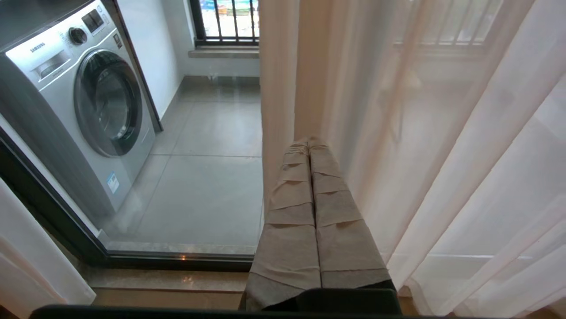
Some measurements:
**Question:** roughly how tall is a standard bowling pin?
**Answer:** A standard bowling pin is about 38 cm (15 inches) tall.

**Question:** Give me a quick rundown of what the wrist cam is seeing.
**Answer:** The camera looks past curtains and a dark-framed opening into a small tiled space with an appliance on the left. A barred window is at the back, and sheer fabric hangs down the right side. Two tan, ridged gripper fingers point forward from the bottom of the frame.

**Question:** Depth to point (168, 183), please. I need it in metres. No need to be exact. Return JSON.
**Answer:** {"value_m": 1.5}

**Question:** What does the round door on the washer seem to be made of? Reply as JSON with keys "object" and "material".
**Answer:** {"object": "washer door", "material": "dark glass or clear plastic with a plastic rim"}

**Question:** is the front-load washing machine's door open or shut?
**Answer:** The washing machine's door is shut.

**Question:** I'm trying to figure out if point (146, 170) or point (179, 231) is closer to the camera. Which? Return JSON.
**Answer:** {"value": "point (179, 231)"}

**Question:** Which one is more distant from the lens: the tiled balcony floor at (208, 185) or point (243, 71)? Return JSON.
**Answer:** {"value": "point (243, 71)"}

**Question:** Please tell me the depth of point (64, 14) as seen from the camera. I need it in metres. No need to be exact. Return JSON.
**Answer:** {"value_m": 1.0}

